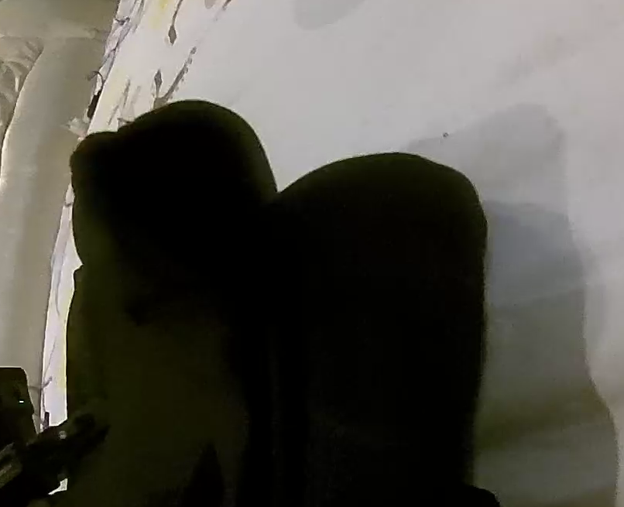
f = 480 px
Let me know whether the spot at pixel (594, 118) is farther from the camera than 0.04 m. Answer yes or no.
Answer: Yes.
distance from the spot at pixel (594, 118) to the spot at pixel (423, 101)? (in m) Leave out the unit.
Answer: 0.056
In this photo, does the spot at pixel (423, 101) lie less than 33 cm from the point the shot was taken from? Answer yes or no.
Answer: Yes.
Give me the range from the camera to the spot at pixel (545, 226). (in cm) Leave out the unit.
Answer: 9.4
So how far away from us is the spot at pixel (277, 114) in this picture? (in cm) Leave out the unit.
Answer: 21.7
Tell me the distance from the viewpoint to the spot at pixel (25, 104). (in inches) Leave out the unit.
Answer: 50.4
